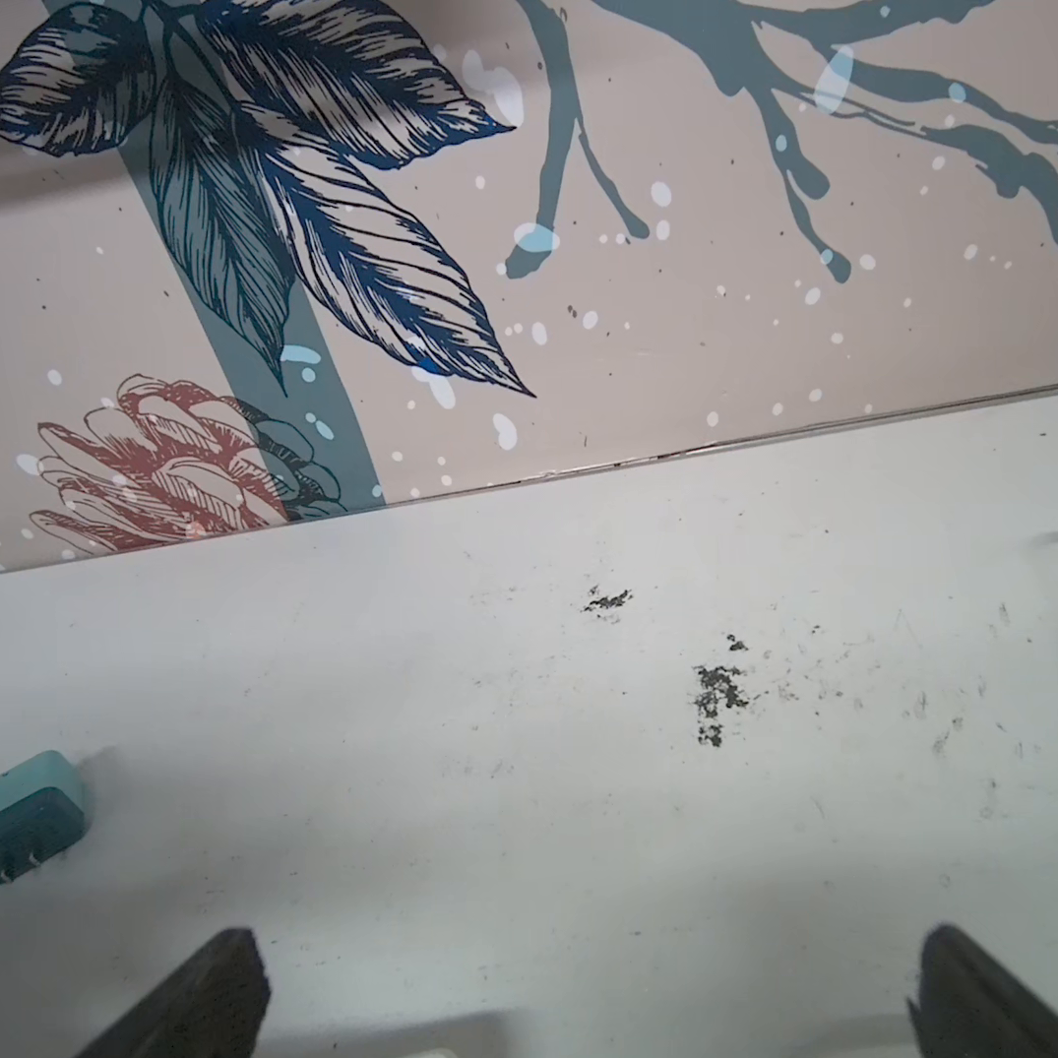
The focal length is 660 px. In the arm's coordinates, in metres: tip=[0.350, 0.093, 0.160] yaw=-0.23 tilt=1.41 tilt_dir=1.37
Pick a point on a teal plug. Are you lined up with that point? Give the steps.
Teal plug: at (25, 818)
Where the gripper would land if it went straight down: below the picture
Gap right in the picture ~ -0.283 m
Gap up in the picture ~ 0.142 m
Picture right, in the arm's axes = (cos(yaw), sin(yaw)) = (cos(-0.23), sin(-0.23)) = (0.974, -0.228)
Picture up, in the arm's axes = (-sin(yaw), cos(yaw)) = (0.228, 0.974)
Move = gap right * picture right + gap up * picture up = -0.283 * (0.974, -0.228) + 0.142 * (0.228, 0.974) = (-0.243, 0.203) m
Target = tip + move = (0.350, 0.093) + (-0.243, 0.203) = (0.107, 0.296) m
Length of the move = sqrt((-0.243)**2 + 0.203**2) = 0.317 m
Lined up (within 0.02 m)? 0.317 >= 0.02, so no
